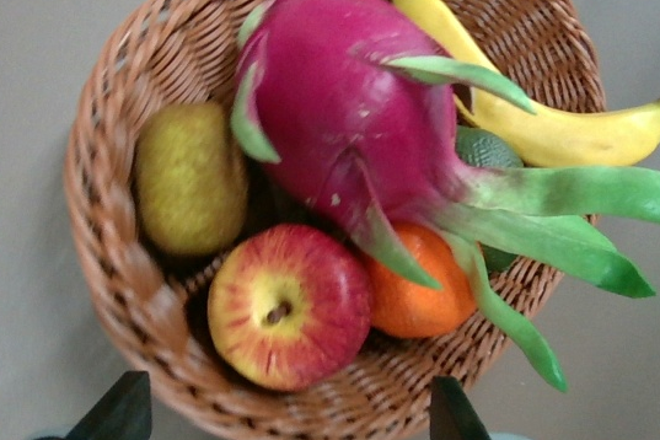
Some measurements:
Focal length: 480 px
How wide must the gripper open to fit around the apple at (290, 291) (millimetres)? 67 millimetres
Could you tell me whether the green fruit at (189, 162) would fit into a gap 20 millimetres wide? no
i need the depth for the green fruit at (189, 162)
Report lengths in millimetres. 193 millimetres
